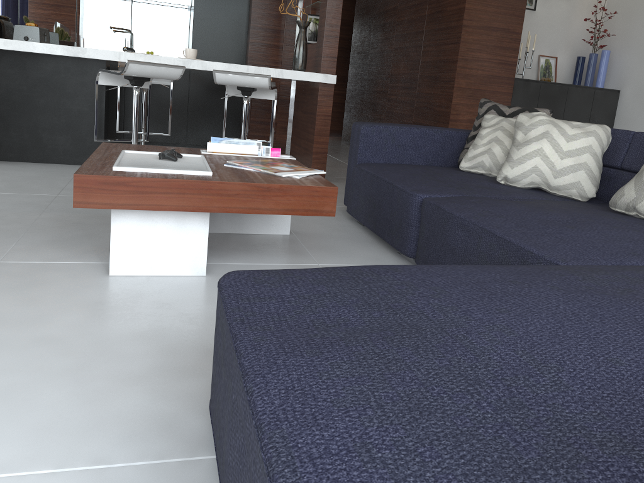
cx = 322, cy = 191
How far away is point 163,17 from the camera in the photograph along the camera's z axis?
5.52 metres

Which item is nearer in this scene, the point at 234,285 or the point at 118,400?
the point at 234,285

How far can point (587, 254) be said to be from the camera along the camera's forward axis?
1.43m

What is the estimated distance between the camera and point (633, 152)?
7.49 feet

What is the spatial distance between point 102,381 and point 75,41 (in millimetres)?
4964

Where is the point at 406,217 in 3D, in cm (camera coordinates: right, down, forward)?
(33, 10, 220)

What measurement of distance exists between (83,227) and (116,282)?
0.65 metres

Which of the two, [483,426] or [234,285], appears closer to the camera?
[483,426]

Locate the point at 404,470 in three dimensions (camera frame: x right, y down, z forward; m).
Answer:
(0.08, 0.26, 0.52)

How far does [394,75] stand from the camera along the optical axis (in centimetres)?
573

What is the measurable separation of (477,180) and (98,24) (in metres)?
4.37

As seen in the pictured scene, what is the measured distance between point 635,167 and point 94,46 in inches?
192

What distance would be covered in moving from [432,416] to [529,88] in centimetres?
463

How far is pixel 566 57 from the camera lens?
5273 millimetres

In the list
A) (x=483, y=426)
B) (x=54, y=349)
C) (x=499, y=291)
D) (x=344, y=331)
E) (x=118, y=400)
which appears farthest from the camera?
(x=54, y=349)

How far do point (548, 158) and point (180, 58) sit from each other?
7.61 feet

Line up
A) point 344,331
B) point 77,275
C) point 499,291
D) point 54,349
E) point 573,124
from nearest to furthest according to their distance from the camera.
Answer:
point 344,331, point 499,291, point 54,349, point 77,275, point 573,124

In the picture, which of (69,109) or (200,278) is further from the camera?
(69,109)

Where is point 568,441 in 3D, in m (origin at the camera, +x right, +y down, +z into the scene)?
(0.25, 0.26, 0.57)

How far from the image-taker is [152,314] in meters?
1.52

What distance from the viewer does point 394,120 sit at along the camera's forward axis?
18.7 ft

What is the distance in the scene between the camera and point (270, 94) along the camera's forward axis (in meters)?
3.97

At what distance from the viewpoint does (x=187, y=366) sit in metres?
1.27
